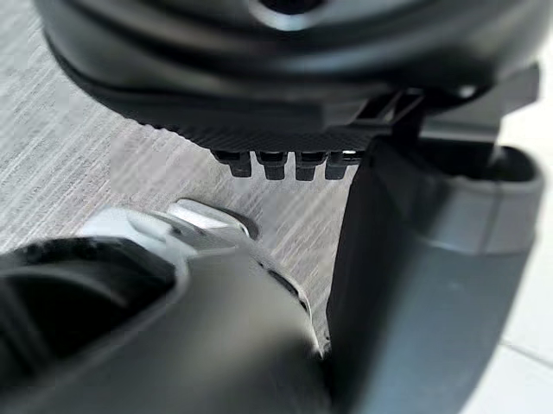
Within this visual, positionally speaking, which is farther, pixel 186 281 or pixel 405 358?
pixel 186 281

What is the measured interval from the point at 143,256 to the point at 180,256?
15 mm

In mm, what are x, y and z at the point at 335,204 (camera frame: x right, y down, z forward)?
(117, -37, 640)

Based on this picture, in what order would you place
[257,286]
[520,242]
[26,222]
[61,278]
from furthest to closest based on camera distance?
[26,222]
[257,286]
[61,278]
[520,242]

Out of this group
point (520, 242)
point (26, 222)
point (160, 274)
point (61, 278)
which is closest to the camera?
point (520, 242)

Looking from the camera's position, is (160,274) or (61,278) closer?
(61,278)

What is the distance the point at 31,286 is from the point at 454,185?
86mm

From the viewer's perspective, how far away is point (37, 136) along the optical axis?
51.8 centimetres

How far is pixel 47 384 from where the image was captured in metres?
0.04

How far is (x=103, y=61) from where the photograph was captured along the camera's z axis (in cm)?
4.5

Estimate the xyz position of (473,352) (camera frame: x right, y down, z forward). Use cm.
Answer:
(3.5, 2.5, 4.8)

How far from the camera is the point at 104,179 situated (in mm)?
546

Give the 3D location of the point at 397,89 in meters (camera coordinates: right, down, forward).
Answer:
(0.020, -0.024, 0.047)

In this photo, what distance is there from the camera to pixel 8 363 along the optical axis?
0.04m

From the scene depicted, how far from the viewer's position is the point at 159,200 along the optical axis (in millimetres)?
569

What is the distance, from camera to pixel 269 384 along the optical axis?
2.59 inches

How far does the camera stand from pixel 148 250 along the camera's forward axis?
0.365ft

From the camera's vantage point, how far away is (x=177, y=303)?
7.3cm

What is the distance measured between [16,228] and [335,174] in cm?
70.9

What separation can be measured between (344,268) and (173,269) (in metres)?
0.06

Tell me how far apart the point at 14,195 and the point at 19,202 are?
0.055 feet

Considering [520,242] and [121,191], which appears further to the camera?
[121,191]
